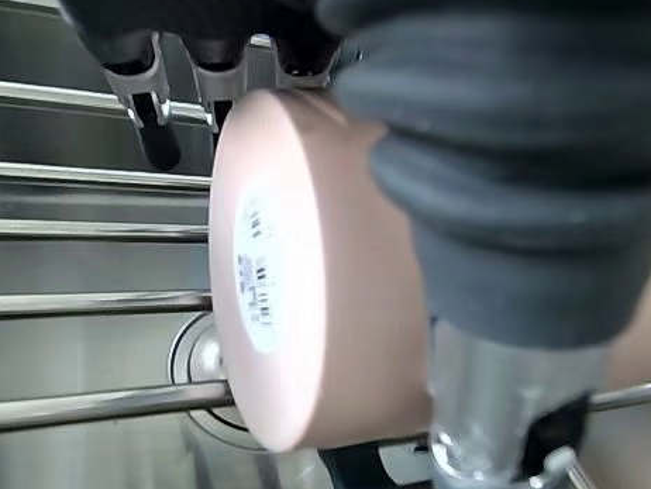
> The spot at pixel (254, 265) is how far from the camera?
~9.6 cm
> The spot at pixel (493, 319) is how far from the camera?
~5.2 cm
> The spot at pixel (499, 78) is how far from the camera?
~4.2 cm
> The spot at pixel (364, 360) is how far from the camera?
~7.3 cm
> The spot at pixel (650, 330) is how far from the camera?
~9.4 cm
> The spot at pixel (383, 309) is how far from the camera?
~7.2 cm
